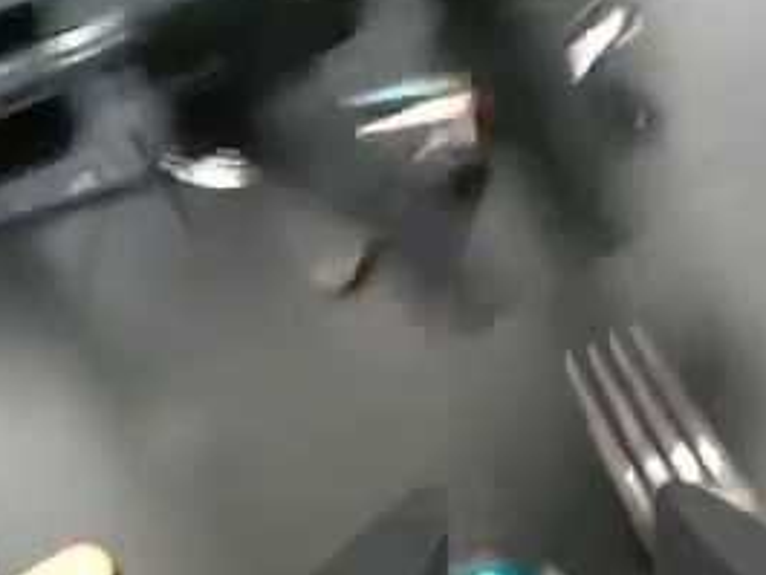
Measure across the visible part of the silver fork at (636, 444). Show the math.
Real size ~ 2.7 cm
Edges: (603, 461), (698, 413)
Size in the image = sqrt((698 - 603)**2 + (461 - 413)**2) = 106 px
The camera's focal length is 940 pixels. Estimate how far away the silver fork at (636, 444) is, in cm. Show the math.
Distance = focal length * real size / size in the image = 940 * 2.7 / 106 = 23.9 cm
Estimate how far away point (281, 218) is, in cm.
37.1
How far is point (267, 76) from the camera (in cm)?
17.4
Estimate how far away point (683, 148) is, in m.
0.32
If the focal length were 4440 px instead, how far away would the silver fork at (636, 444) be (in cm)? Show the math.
Distance = focal length * real size / size in the image = 4440 * 2.7 / 106 = 113.1 cm
